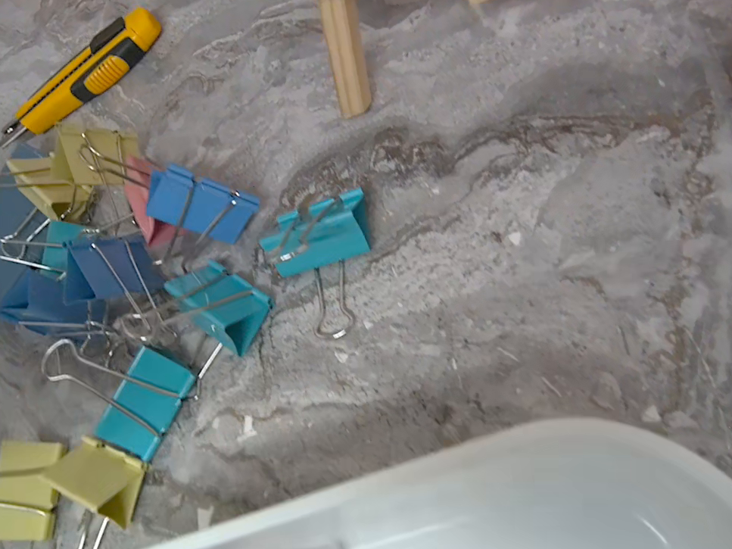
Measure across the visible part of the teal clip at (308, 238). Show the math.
Actual span ≈ 5.5 cm
Edges: (265, 254), (365, 219)
Span in the image = √((365 − 265)² + (254 − 219)²) = 106 px
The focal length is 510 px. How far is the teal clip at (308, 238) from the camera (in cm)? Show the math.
Distance from the camera = focal length × actual span / span in the image = 510 × 5.5 / 106 = 26.5 cm
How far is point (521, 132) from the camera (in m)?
0.244
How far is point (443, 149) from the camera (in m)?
0.259
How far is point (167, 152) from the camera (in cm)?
34.7
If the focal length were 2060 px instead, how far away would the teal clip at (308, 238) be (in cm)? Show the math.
Distance from the camera = focal length × actual span / span in the image = 2060 × 5.5 / 106 = 106.9 cm
